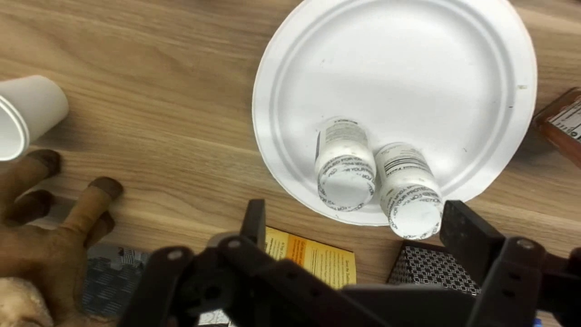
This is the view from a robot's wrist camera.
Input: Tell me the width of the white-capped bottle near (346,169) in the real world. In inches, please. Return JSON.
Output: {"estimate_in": 1.7}
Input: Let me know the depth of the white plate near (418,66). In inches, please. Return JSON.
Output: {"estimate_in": 10.4}
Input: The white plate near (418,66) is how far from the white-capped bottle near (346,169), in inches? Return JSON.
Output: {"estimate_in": 4.4}
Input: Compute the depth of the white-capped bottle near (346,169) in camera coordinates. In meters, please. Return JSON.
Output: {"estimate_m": 0.221}
